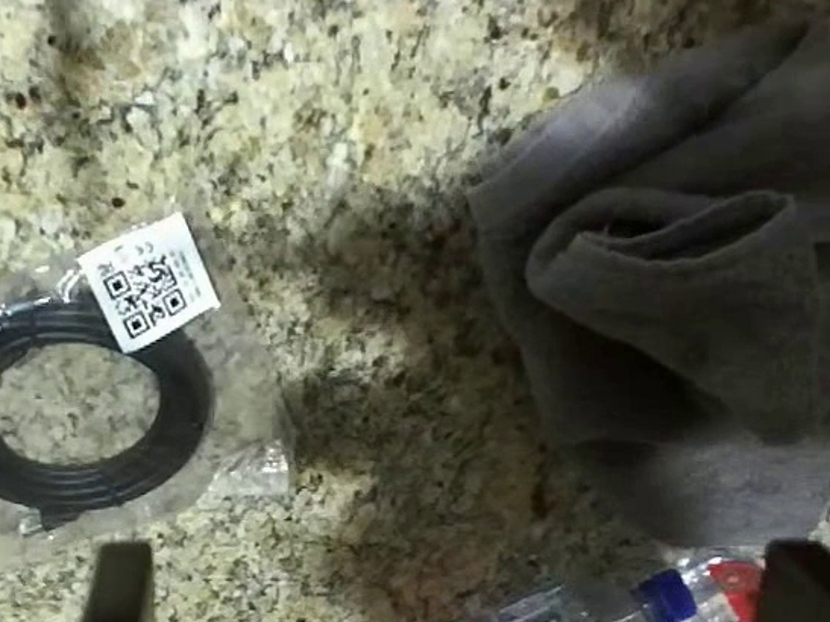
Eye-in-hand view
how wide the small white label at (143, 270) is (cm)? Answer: 4.9 centimetres.
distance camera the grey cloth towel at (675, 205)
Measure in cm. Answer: 44.1 centimetres.
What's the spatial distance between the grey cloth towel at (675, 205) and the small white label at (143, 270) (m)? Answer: 0.221 metres.
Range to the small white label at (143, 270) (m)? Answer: 0.487 metres.
